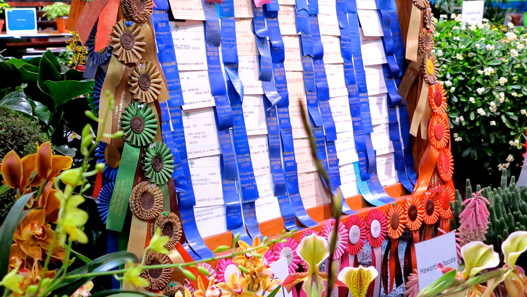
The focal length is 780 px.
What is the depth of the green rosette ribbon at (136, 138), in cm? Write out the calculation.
Endpoints: (137, 102), (120, 230)
Physical size ≈ 30.5 cm
Size in the image = √((137 − 120)² + (230 − 102)²) = 129 px
Distance = focal length × physical size / size in the image = 780 × 30.5 / 129 = 184.4 cm
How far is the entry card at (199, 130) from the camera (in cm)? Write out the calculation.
Endpoints: (197, 109), (204, 156)
Physical size ≈ 12.6 cm
Size in the image = √((204 − 197)² + (156 − 109)²) = 48 px
Distance = focal length × physical size / size in the image = 780 × 12.6 / 48 = 204.8 cm
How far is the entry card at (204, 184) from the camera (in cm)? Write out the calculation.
Endpoints: (204, 157), (211, 206)
Physical size ≈ 13.1 cm
Size in the image = √((211 − 204)² + (206 − 157)²) = 49 px
Distance = focal length × physical size / size in the image = 780 × 13.1 / 49 = 208.5 cm
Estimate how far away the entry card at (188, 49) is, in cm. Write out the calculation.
Endpoints: (186, 21), (191, 70)
Physical size ≈ 13.1 cm
Size in the image = √((191 − 186)² + (70 − 21)²) = 49 px
Distance = focal length × physical size / size in the image = 780 × 13.1 / 49 = 208.5 cm
